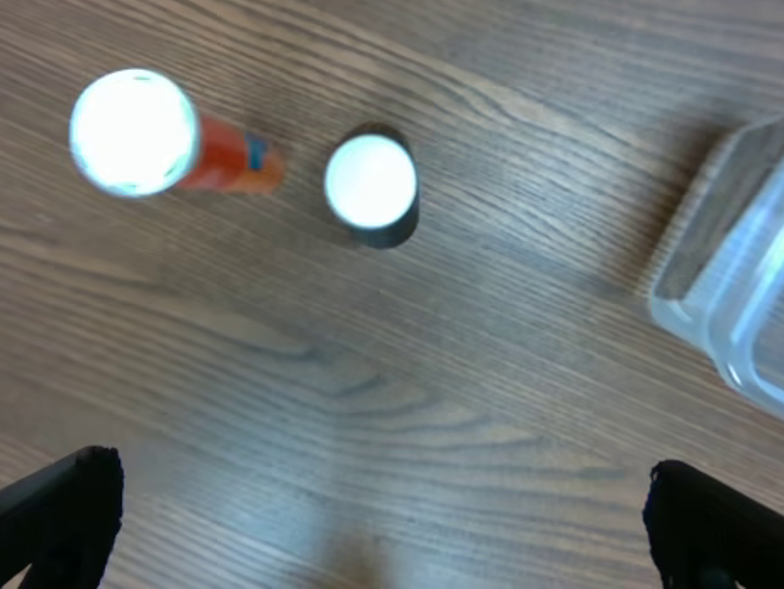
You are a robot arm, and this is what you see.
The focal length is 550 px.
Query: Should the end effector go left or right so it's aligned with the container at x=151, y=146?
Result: left
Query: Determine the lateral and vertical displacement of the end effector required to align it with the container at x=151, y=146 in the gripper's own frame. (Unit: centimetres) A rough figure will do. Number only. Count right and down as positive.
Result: (-6, -4)
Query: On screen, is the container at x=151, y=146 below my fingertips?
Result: no
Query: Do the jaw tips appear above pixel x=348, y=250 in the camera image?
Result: no
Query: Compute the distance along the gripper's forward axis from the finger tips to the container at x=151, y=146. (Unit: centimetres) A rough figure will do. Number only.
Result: 8
